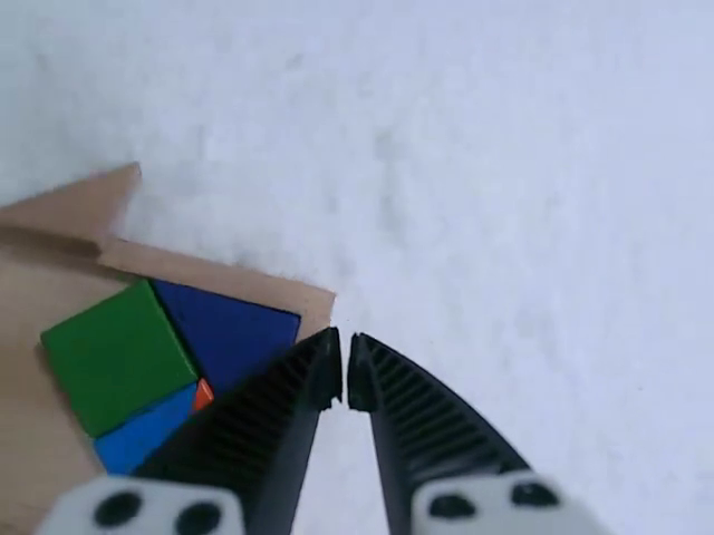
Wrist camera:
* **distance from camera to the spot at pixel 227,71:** 181 mm
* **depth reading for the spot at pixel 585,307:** 182 mm
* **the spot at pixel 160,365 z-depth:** 156 mm
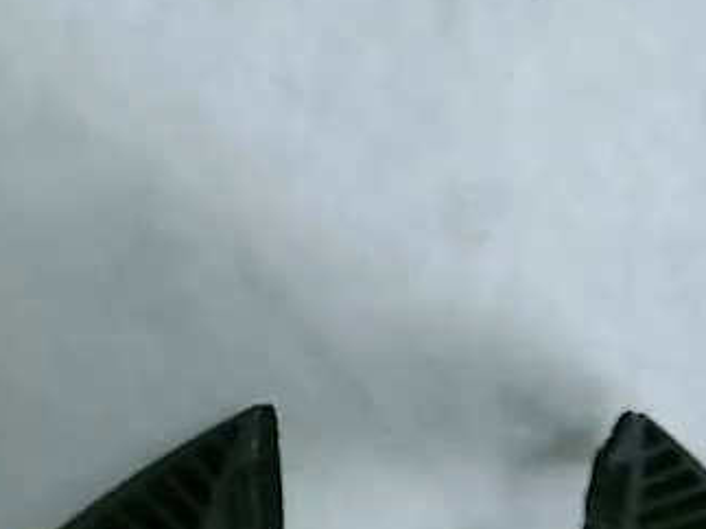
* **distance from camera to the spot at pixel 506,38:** 110 mm
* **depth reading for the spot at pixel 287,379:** 120 mm
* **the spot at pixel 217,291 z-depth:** 116 mm
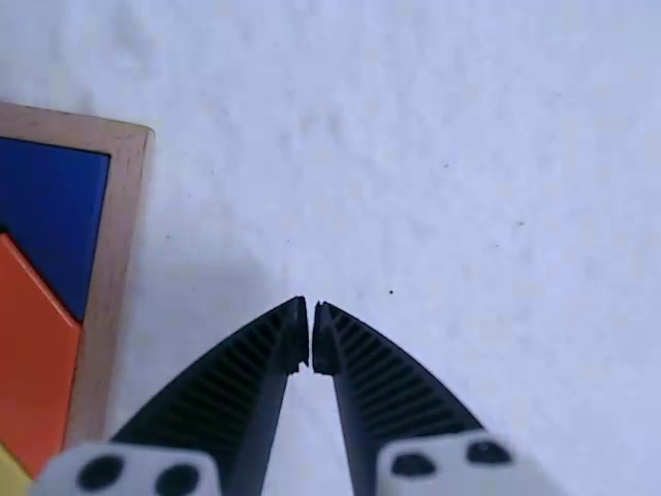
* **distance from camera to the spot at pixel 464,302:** 152 mm
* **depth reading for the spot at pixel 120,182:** 134 mm
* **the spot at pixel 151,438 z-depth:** 81 mm
